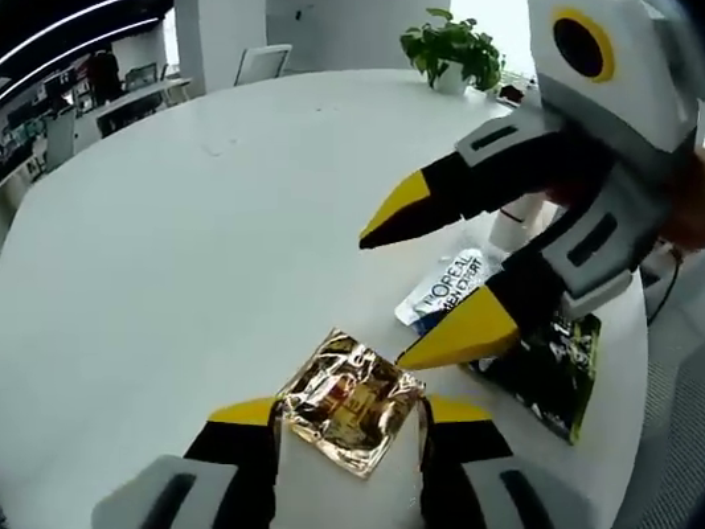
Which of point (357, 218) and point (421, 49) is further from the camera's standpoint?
point (421, 49)

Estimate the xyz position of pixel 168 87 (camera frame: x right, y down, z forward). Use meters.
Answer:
(-1.424, -1.424, 1.518)

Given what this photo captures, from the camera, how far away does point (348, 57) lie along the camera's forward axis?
233.3 centimetres

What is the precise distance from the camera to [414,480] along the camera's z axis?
104 millimetres

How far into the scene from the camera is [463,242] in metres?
0.225

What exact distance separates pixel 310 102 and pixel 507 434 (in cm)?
64.6

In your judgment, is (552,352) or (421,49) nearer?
(552,352)

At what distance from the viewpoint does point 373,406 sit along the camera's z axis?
0.423 feet

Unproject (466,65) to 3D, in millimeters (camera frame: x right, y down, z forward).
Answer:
(379, -648, 683)

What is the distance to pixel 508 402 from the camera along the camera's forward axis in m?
0.131

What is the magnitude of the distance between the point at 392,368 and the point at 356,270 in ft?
0.253

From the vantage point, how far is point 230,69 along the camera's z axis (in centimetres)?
201.9

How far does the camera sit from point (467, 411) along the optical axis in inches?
3.40

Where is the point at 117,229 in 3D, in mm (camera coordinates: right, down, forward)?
(-254, -41, 221)

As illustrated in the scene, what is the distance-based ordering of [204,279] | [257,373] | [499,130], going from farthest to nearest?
[204,279] > [257,373] > [499,130]

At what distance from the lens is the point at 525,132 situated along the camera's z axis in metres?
0.097

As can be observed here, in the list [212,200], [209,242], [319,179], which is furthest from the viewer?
[319,179]

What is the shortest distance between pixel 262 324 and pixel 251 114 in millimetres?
489

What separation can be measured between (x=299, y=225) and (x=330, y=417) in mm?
155

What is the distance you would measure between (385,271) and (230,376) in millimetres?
124

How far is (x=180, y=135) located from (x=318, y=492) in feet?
1.864

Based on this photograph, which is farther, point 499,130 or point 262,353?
point 262,353

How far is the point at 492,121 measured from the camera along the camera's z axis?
115mm
